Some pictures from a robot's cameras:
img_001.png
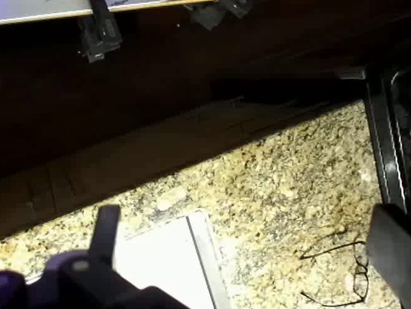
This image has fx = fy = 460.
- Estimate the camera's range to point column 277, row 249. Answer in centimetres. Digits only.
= 98.3
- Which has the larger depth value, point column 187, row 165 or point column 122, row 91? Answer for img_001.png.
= point column 122, row 91
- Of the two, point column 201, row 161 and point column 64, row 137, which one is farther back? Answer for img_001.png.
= point column 64, row 137
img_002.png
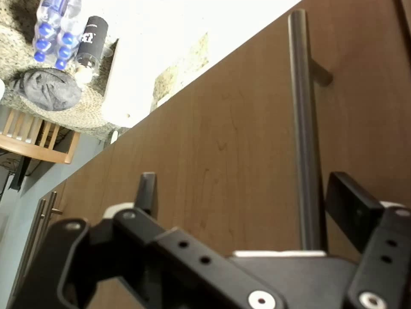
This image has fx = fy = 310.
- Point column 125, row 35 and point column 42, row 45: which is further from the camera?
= point column 125, row 35
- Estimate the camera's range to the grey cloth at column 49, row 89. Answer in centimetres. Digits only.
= 110.2
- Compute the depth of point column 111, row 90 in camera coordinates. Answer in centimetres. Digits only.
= 101.2
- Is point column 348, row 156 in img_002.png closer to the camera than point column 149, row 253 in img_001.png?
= Yes
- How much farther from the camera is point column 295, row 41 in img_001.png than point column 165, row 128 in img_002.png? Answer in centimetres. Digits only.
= 135.6
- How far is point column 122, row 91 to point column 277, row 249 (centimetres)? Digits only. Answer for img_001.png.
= 79.7
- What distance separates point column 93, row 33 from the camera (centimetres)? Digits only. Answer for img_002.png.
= 98.0
